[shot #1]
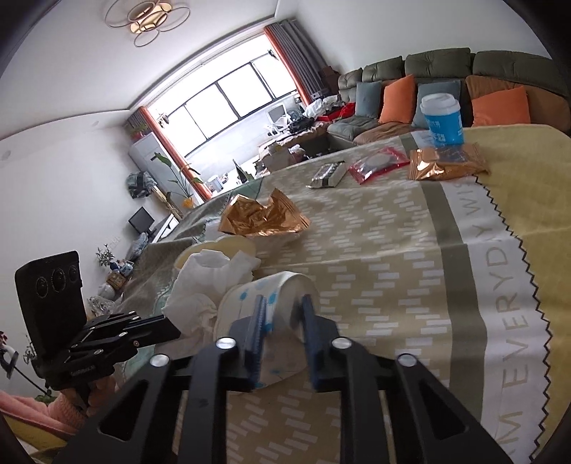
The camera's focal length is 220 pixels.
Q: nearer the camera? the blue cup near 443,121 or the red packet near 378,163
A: the blue cup
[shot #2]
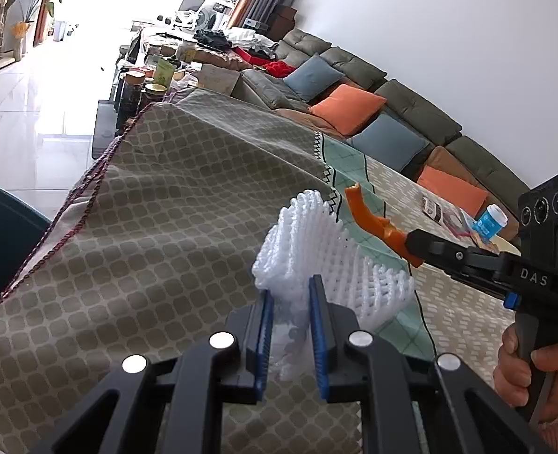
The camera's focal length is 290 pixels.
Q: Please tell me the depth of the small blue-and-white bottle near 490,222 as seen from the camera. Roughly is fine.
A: 52 cm
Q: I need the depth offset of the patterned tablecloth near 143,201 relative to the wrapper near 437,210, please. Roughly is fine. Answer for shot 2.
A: -30 cm
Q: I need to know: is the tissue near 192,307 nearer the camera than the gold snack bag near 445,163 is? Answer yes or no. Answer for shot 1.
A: yes
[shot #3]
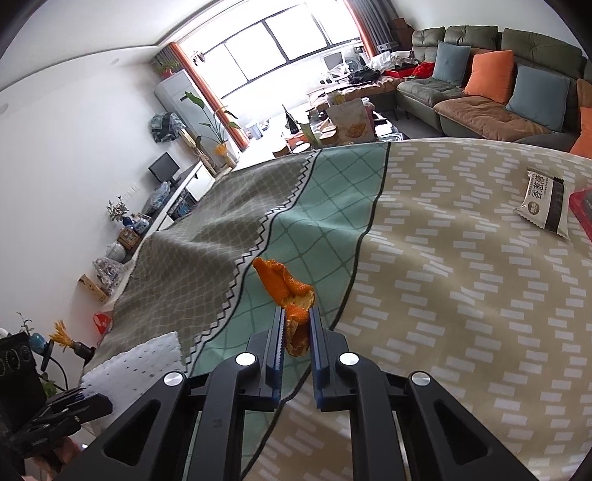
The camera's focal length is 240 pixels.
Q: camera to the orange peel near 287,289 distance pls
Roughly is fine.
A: 14 cm
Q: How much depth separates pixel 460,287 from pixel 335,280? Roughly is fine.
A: 4 cm
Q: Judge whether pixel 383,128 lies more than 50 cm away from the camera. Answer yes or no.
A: yes
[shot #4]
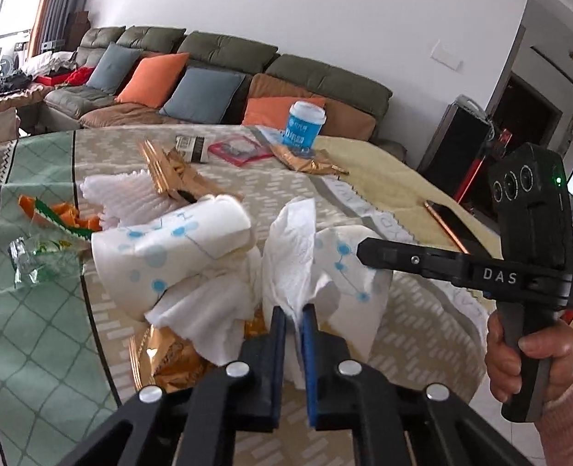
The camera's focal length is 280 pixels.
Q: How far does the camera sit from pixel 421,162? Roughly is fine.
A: 147 cm
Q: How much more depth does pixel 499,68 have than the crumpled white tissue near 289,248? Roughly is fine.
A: 92 cm
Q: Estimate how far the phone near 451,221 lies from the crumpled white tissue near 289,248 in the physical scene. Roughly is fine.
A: 42 cm
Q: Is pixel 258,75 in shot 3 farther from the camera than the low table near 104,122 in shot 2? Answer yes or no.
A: yes
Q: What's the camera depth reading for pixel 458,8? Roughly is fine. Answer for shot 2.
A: 140 cm
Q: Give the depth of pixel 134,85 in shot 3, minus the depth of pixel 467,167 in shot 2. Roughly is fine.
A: 69 cm
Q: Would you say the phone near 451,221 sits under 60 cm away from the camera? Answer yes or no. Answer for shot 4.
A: yes
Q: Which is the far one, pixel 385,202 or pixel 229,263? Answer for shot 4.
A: pixel 385,202
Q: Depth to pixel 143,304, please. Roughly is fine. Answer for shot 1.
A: 31 cm
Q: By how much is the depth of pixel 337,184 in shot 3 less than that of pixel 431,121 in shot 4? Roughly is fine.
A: 114 cm
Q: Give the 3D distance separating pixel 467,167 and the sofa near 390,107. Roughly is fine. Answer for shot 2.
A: 68 cm
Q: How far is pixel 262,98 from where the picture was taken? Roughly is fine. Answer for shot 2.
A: 185 cm
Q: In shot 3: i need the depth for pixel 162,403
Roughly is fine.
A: 6 cm
